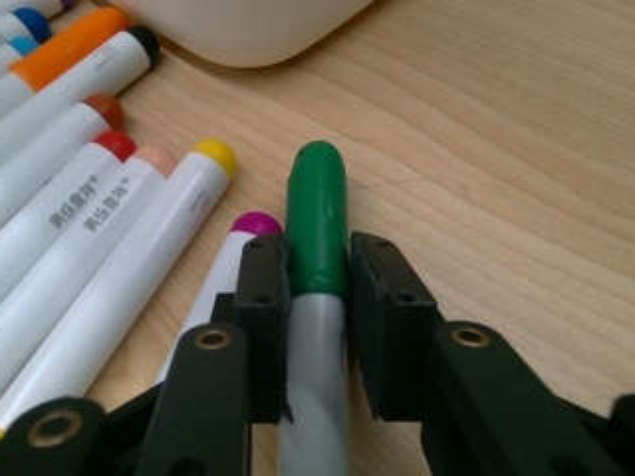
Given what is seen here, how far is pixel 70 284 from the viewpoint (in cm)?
10.3

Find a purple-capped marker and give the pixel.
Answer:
(253, 225)

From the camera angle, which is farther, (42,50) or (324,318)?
(42,50)

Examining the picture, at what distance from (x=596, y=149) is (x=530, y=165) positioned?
2.3 cm

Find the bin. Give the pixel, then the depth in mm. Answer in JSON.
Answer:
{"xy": [249, 24], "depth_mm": 133}

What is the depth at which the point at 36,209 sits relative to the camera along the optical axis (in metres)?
0.11

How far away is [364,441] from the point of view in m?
0.10

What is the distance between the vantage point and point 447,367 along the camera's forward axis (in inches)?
2.50

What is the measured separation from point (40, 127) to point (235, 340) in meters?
0.11

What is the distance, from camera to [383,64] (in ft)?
0.53

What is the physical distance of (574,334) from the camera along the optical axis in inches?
4.48

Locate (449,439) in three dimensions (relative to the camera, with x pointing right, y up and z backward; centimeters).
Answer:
(1.9, -3.0, -6.5)

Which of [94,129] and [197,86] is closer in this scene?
[94,129]

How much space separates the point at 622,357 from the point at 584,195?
0.160 ft

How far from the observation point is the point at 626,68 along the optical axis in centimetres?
16.3

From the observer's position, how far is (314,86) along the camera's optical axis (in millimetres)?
156

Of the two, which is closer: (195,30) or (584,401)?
(584,401)

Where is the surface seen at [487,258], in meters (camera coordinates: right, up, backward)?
(0.047, -0.006, -0.124)

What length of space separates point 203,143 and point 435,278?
0.08 meters
